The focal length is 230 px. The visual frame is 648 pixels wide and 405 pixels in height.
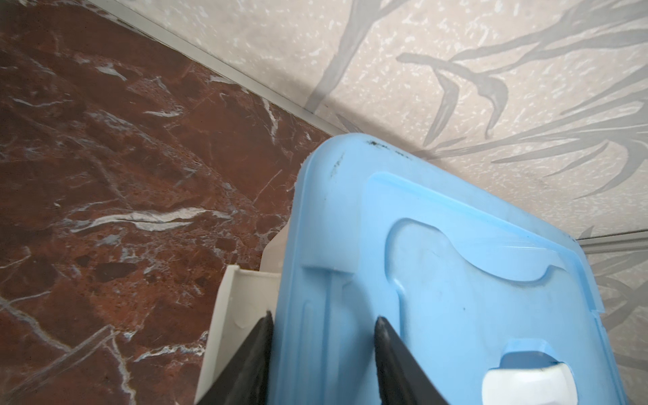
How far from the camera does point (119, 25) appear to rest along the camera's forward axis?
25.2 cm

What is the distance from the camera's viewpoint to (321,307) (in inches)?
3.43

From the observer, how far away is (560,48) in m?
0.25

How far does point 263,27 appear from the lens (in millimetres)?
279

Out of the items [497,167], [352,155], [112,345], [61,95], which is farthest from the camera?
[497,167]

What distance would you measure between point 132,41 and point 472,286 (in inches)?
15.36

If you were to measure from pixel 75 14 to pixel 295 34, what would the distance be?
0.741 feet

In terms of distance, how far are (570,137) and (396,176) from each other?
423mm

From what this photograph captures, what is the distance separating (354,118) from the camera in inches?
14.95

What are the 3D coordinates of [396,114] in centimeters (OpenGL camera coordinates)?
(11.7, 13.0, -36.1)

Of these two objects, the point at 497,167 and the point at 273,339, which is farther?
the point at 497,167

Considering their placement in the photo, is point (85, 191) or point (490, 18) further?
point (490, 18)

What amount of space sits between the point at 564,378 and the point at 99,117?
0.43m

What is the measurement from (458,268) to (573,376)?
0.13m

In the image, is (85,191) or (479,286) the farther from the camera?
(85,191)

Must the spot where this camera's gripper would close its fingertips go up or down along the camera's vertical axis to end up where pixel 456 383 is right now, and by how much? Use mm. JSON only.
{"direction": "down", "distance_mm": 35}

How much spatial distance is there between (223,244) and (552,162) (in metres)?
0.55

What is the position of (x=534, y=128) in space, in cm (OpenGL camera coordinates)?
(32.6, 10.6, -34.8)

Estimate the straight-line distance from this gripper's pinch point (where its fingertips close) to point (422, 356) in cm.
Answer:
5.3

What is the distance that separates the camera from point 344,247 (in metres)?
0.10

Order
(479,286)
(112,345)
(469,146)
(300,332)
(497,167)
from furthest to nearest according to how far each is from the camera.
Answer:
(497,167) > (469,146) > (112,345) > (479,286) > (300,332)

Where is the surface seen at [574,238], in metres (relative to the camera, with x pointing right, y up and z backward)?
(0.708, -0.096, -0.637)

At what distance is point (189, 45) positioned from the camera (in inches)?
11.63

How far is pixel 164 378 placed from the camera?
189mm

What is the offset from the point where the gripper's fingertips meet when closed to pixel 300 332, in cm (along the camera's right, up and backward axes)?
(-0.7, 0.7, 1.2)

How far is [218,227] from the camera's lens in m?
0.24

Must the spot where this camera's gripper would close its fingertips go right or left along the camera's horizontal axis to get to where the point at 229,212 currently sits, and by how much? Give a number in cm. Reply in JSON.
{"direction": "left", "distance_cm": 10.3}
